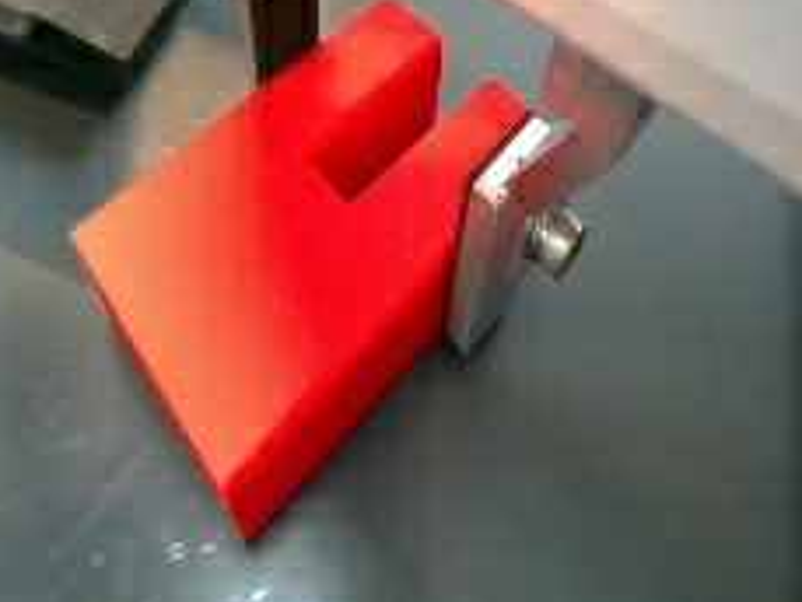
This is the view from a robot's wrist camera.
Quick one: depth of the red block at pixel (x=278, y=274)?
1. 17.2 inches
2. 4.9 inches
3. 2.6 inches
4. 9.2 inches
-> 2. 4.9 inches
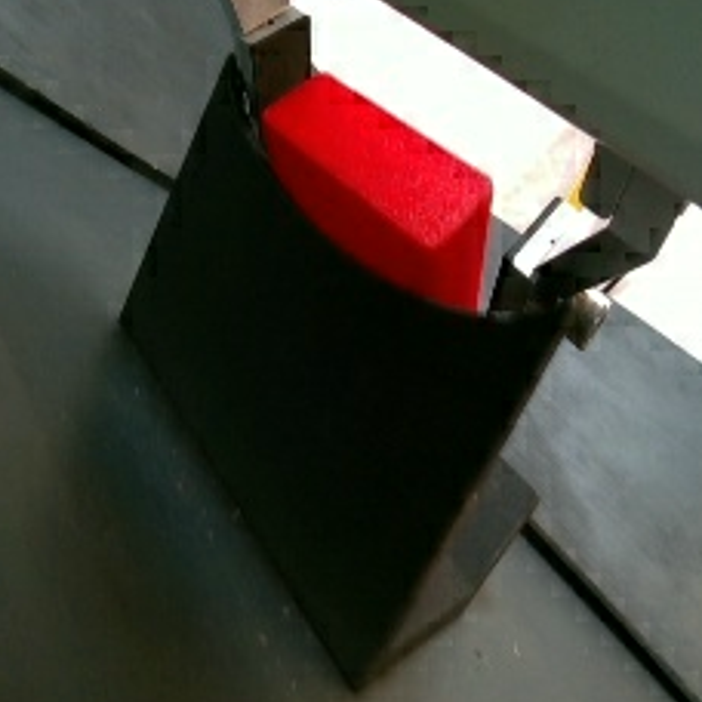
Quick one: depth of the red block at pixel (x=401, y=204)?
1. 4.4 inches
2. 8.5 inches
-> 1. 4.4 inches
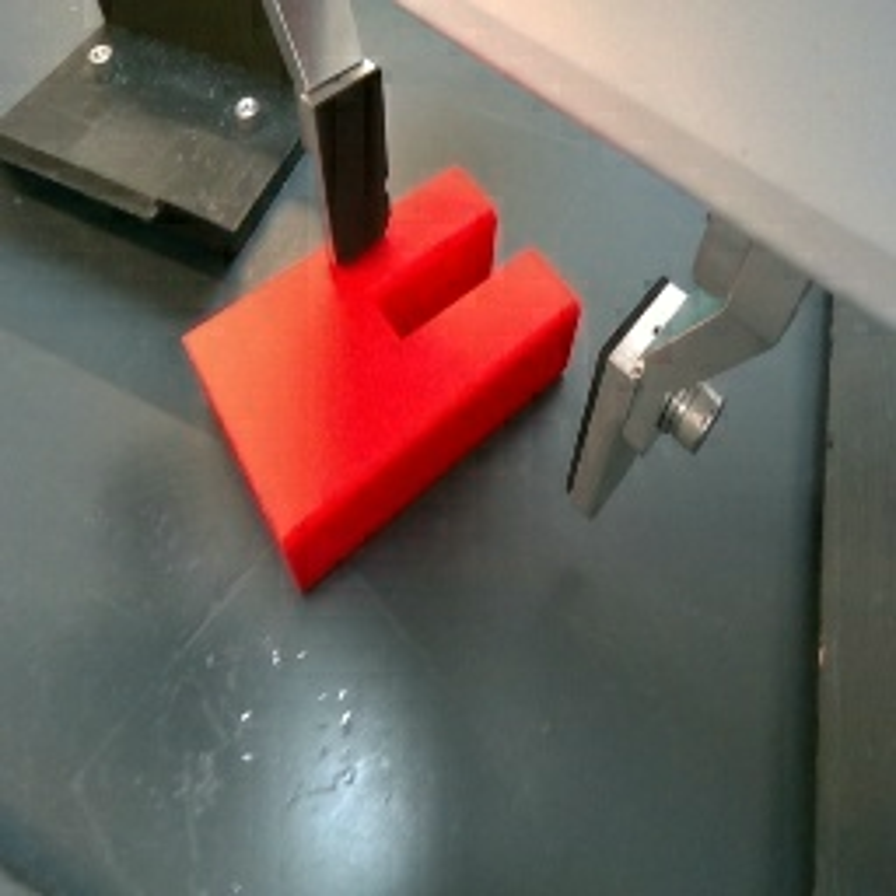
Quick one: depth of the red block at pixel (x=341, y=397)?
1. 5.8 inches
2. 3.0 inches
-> 1. 5.8 inches
